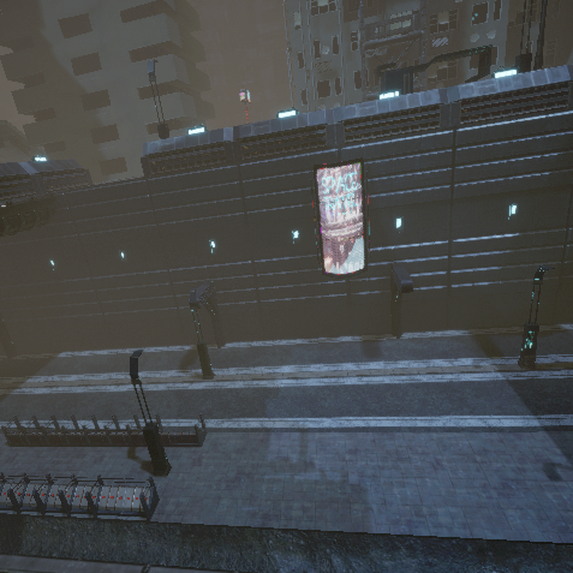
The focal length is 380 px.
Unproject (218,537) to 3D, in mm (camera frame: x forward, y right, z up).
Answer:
(13396, -2555, -9247)

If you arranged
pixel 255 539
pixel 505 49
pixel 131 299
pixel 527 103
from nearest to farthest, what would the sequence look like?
pixel 255 539 → pixel 527 103 → pixel 131 299 → pixel 505 49

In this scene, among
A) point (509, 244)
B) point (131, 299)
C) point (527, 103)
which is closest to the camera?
point (527, 103)

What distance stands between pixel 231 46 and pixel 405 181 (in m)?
52.5

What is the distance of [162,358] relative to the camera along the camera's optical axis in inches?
1037

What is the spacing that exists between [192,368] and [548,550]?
19066 millimetres

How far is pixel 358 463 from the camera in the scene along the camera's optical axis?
15820 mm

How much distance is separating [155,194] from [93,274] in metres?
7.94

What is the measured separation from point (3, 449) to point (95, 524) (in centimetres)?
863

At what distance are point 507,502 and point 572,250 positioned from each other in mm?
16087

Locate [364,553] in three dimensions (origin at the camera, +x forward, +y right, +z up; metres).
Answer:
(12.75, 2.57, -9.01)

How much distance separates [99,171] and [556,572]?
142 feet

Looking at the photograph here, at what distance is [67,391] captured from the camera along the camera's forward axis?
2341cm

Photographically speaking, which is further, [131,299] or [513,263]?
[131,299]

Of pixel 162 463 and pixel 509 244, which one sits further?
pixel 509 244

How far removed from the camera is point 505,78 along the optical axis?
2191cm

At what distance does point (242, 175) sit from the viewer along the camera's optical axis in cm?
2356

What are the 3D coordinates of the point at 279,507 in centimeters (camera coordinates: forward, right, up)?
(1401, -33, -834)

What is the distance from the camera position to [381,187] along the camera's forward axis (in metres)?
23.2

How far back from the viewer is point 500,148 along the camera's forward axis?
2218 cm

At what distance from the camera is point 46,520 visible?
14293 millimetres

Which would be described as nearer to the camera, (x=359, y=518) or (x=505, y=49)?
(x=359, y=518)

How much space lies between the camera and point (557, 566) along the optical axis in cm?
1210
